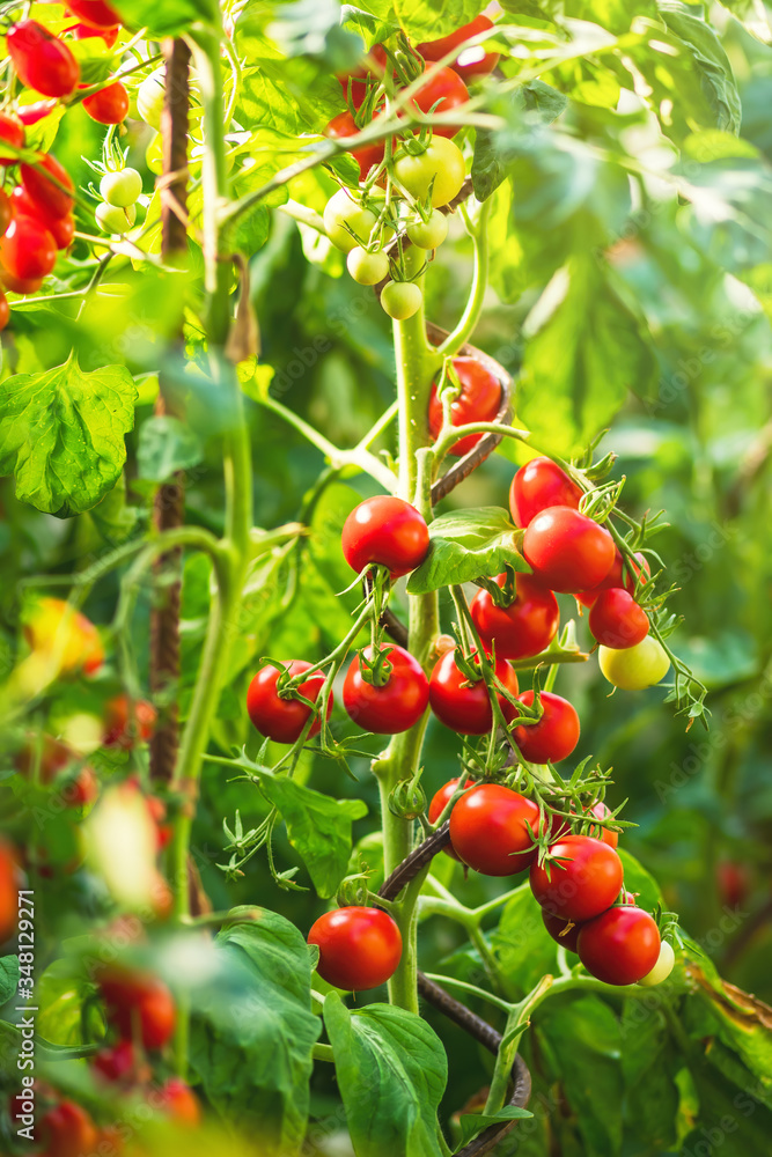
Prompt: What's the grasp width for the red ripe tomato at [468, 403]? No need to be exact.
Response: Around 31 mm

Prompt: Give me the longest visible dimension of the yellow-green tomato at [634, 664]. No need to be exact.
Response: Around 28 mm

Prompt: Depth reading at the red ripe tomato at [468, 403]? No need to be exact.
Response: Around 691 mm

